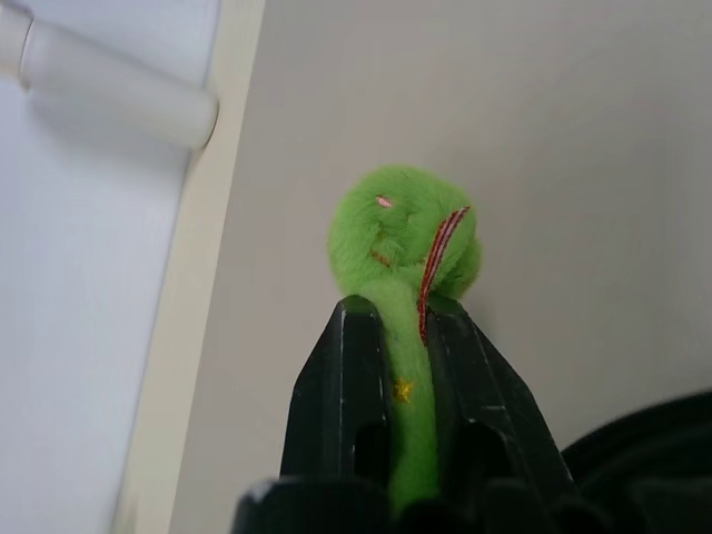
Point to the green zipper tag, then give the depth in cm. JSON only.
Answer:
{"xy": [406, 239], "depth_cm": 9.8}

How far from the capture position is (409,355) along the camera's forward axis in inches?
2.86

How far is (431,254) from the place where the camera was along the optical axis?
94 millimetres

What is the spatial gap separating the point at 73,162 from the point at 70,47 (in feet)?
0.45

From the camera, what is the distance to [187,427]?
0.40m

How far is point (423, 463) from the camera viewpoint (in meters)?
0.06

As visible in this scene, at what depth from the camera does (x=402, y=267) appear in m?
0.10

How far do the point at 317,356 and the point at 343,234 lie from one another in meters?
0.04

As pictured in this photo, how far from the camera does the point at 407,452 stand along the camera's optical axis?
0.205 ft

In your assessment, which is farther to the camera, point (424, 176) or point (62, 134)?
point (62, 134)

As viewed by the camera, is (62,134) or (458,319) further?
(62,134)

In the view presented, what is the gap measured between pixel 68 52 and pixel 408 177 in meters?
0.48

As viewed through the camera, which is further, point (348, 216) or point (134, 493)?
point (134, 493)

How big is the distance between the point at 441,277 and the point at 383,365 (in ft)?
0.11

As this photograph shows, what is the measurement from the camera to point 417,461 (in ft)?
0.20

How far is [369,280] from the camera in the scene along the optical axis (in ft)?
0.31

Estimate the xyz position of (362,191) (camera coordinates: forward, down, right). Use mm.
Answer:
(103, -18, 2)

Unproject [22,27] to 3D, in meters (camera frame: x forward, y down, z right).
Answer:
(0.408, -0.230, -0.312)
